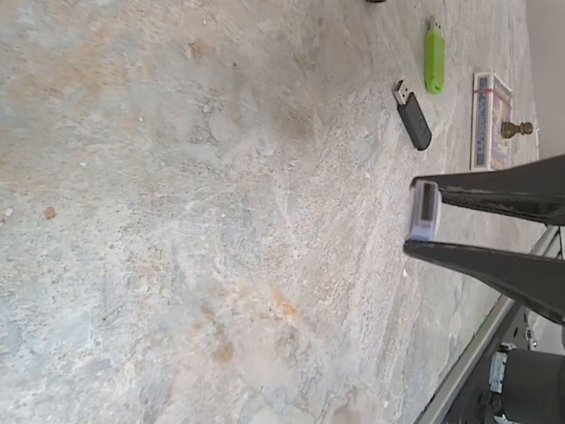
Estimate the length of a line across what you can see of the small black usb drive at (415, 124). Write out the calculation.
Actual size ≈ 5.0 cm
Opposite edges: (397, 83), (427, 148)
Size in pixels = √((427 − 397)² + (148 − 83)²) = 72 px
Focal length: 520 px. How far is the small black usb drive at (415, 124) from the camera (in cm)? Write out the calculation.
Distance from the camera = focal length × actual size ÷ size in pixels = 520 × 5.0 ÷ 72 = 36.1 cm
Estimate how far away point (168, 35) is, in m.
0.202
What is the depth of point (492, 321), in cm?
49.2
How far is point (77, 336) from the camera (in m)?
0.171
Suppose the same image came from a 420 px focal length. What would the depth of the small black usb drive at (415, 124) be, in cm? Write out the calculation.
Distance from the camera = focal length × actual size ÷ size in pixels = 420 × 5.0 ÷ 72 = 29.2 cm
